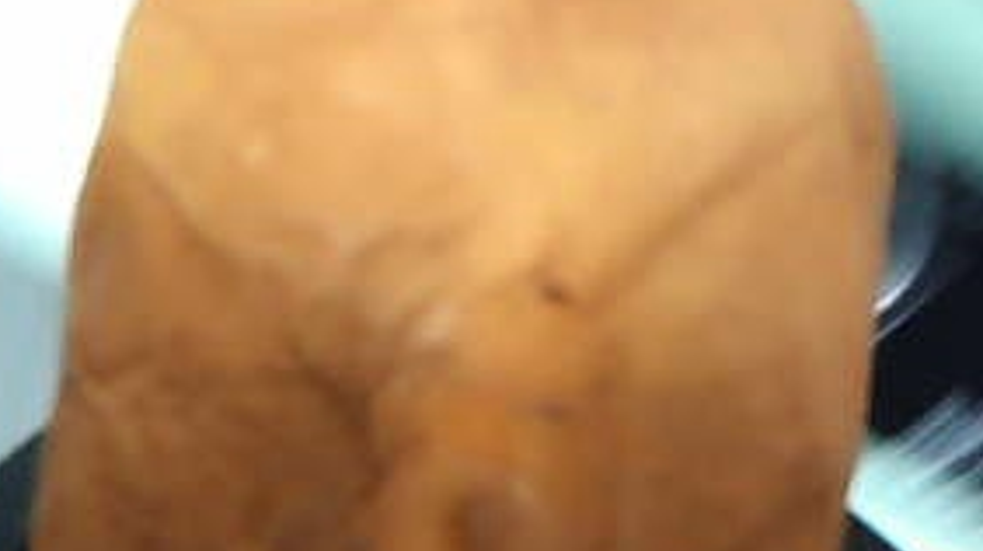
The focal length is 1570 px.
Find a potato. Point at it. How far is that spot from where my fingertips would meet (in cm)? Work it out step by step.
Where the fingertips would meet: pixel (378, 463), depth ≈ 12.3 cm
Potato: pixel (472, 273), depth ≈ 8.4 cm
Ahead = object depth - fingertip depth = 8.4 - 12.3 = -3.9 cm
Right of the fingertips ≈ 0.5 cm
Down from the fingertips ≈ -2.0 cm
Straight-line distance = sqrt(ahead^2 + right^2 + down^2) = sqrt((-3.9)^2 + 0.5^2 + (-2.0)^2) = 4.4 cm
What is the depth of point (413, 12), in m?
0.089
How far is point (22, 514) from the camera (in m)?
0.102
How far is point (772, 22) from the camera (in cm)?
9.2
